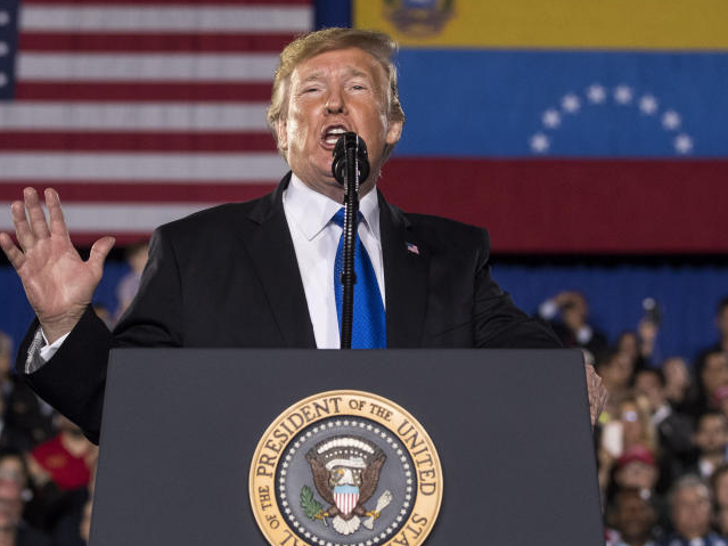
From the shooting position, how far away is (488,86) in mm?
20798

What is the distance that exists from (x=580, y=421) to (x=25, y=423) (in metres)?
10.9

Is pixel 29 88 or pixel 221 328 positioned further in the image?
pixel 29 88

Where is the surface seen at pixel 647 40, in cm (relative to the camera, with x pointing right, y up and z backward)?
(210, 172, -2085)

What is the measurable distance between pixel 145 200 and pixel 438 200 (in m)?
2.20

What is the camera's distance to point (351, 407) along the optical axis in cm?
270

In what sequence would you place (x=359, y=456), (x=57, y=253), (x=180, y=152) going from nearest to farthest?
(x=359, y=456)
(x=57, y=253)
(x=180, y=152)

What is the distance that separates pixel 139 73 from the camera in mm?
20326

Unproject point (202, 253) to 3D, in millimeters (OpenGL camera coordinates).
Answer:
(-214, 26, -3710)

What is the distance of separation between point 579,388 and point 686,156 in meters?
18.0

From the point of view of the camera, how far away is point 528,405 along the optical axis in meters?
2.78

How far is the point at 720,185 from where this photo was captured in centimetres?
2055

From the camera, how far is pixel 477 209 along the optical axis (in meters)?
20.5

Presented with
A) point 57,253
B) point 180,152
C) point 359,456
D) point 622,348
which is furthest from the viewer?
point 180,152

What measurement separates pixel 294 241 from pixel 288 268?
0.53 ft

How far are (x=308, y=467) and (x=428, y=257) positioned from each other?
1224 millimetres

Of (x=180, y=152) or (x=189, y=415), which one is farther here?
(x=180, y=152)

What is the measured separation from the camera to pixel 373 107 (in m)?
4.06

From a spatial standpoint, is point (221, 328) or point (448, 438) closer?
point (448, 438)

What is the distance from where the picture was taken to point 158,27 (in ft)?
66.7

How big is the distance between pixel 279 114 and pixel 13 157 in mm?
15908

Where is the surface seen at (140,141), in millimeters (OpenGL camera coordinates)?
(-1594, 935, -20060)

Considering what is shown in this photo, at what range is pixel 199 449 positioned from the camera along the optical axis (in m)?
2.72
